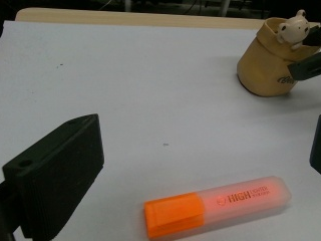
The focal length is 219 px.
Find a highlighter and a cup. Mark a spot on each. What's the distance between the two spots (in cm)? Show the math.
Highlighter: at (218, 206), depth ≈ 16.5 cm
Cup: at (268, 65), depth ≈ 26.0 cm
Gap across the image ≈ 14.9 cm
Depth gap = 26.0 - 16.5 = 9.5 cm
Straight-line distance = √(gap across the image² + depth gap²) = √(14.9² + 9.5²) = 17.7 cm
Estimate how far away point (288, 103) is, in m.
0.291
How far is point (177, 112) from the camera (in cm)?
23.8
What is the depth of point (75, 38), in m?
0.289
